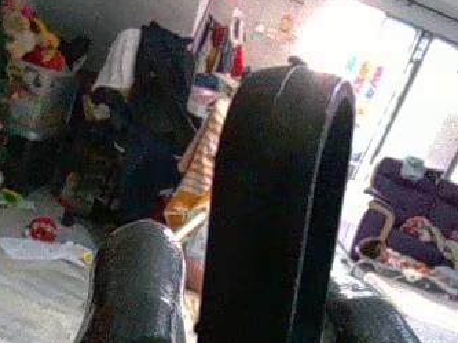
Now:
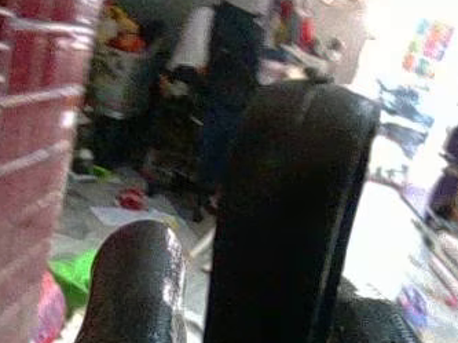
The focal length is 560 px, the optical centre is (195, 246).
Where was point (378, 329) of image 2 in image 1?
on the gripper
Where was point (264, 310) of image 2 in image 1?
on the gripper
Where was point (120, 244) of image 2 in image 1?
on the gripper
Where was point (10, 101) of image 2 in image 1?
out of view
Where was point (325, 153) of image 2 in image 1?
on the gripper
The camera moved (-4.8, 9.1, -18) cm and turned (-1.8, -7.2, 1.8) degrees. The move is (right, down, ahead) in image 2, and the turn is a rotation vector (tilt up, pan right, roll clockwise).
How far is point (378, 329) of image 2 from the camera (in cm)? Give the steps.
Match in image 1: it moves with the camera, so can't triangulate
Depth by eye ≈ 6.9 cm
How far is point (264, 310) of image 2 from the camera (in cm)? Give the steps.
Match in image 1: it moves with the camera, so can't triangulate
Depth by eye ≈ 6.0 cm
